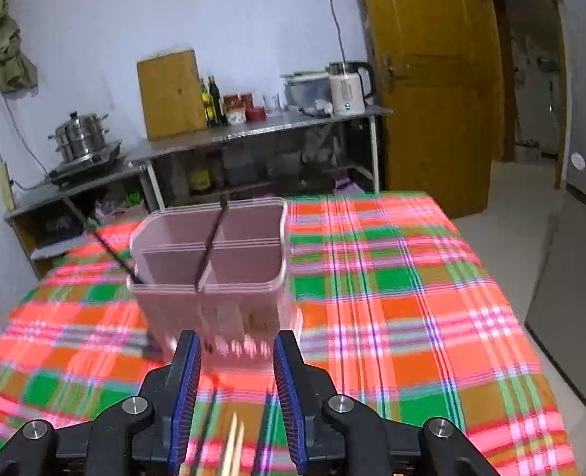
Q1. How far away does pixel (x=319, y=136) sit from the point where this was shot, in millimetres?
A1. 1718

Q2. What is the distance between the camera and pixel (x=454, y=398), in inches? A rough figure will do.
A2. 10

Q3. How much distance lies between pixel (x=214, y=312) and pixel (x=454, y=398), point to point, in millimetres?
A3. 231

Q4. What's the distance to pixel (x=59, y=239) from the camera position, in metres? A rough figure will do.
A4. 1.33

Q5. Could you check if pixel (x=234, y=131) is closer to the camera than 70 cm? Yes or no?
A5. no

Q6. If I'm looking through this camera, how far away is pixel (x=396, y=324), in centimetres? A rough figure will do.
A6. 34

